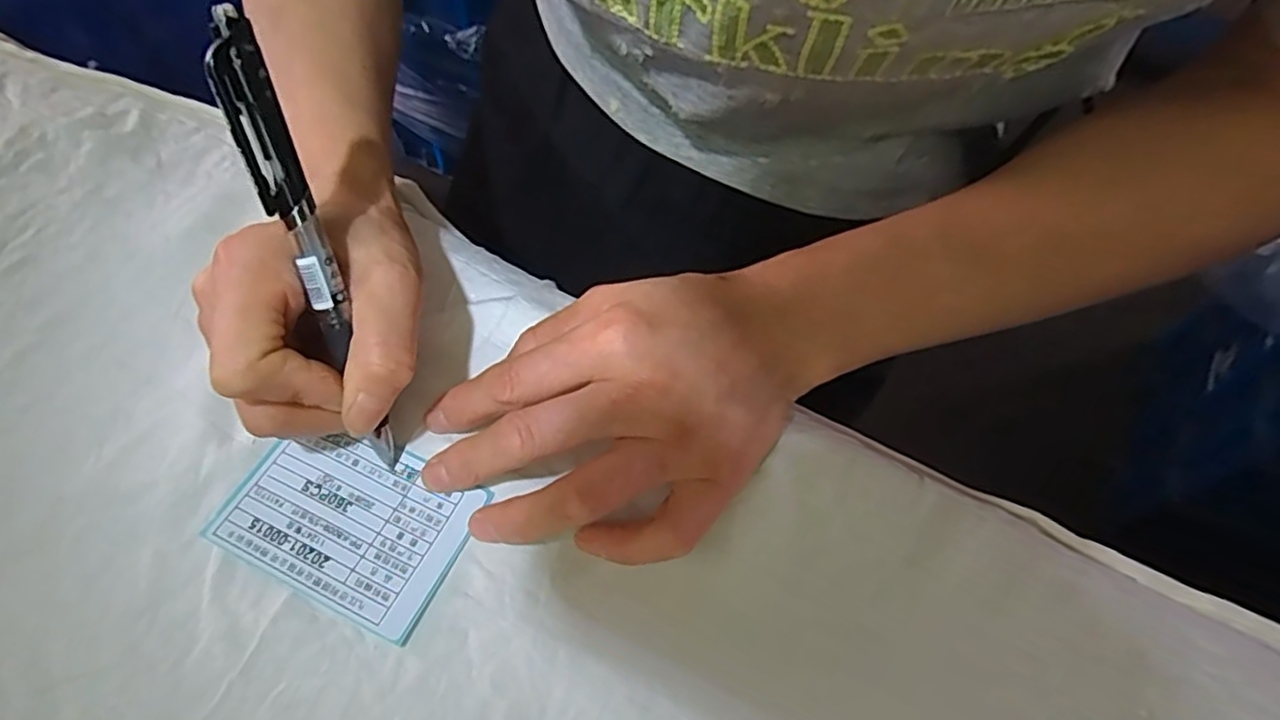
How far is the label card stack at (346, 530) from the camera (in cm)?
23.6
